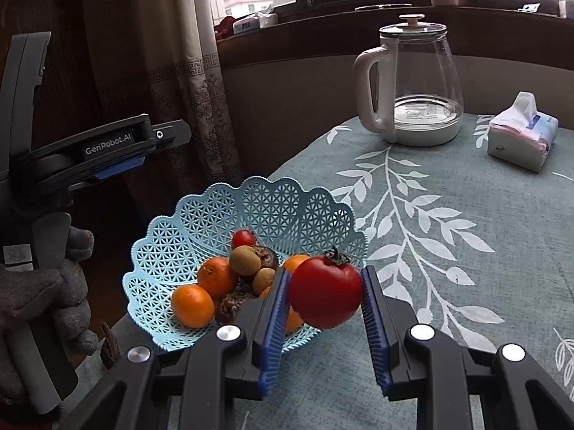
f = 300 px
Input: Poking the kettle at pixel column 419, row 94 so it moves away from the image's vertical centre line: left or right side?
Output: Left
Input: Seen from the camera, which direction should I sweep my arm to get from the kettle at pixel column 419, row 94 over to the tissue pack at pixel column 520, row 136: left or right?
Output: Right
Input: Considering only the cherry tomato at pixel column 326, row 289 and the kettle at pixel column 419, row 94, is the cherry tomato at pixel column 326, row 289 in the background or the foreground?
Output: The foreground
Input: If both were moved onto an empty tray, which would take up less of its surface, the cherry tomato at pixel column 326, row 289 or the tissue pack at pixel column 520, row 136?
Output: The cherry tomato
Input: Which fits the blank to make this false, farther from or closer to: 'the kettle at pixel column 419, row 94 is ___ the camera than the cherry tomato at pixel column 326, row 289'?
Output: Closer to
